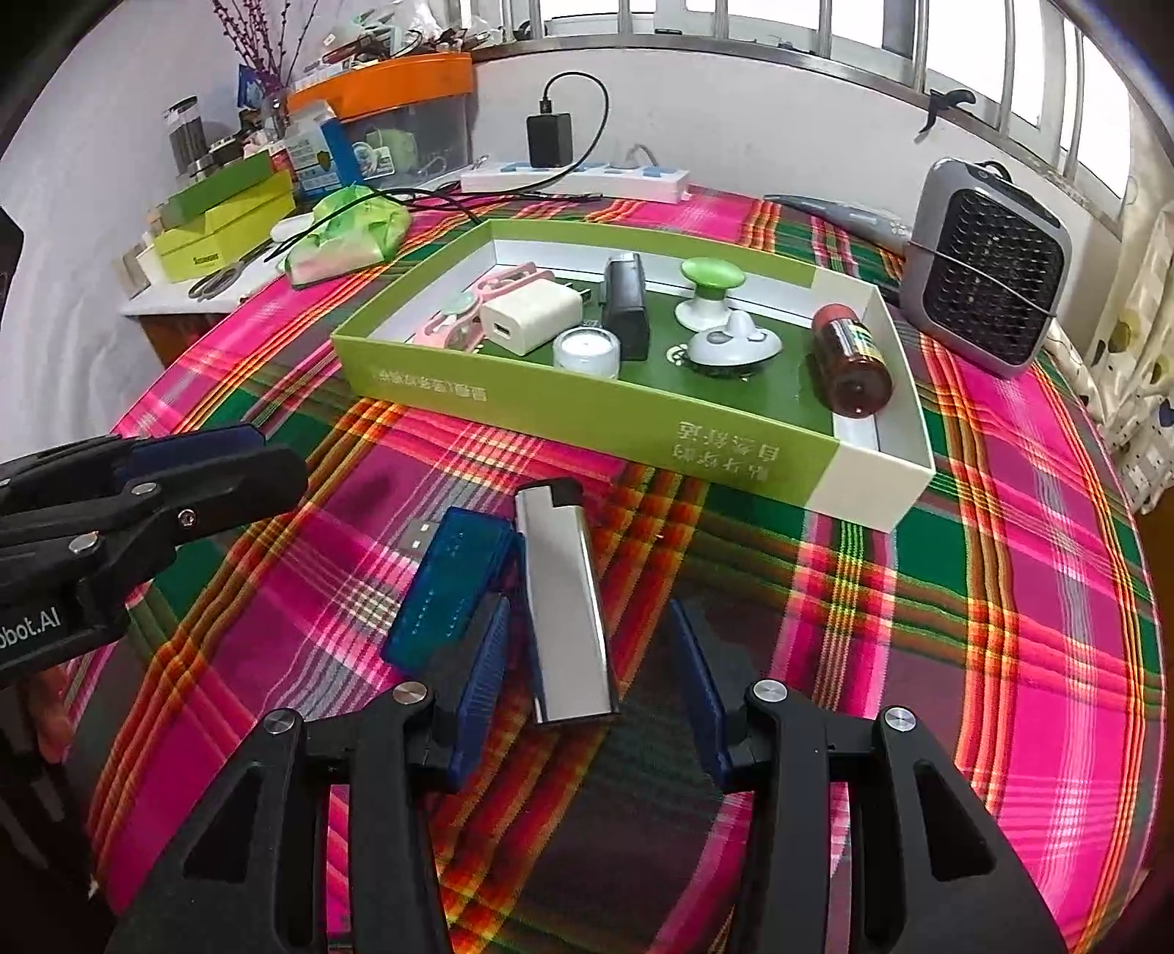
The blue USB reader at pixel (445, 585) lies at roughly 120 millimetres from the camera.
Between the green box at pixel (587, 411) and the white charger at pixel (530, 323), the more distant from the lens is the white charger.
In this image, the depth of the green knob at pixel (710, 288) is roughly 193 millimetres.
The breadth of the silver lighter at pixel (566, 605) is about 20 millimetres.
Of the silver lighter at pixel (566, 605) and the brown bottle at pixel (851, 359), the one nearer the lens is the silver lighter.
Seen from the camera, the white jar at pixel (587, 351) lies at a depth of 172 millimetres.
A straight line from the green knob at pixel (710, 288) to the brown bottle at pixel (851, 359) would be 75 millimetres long.
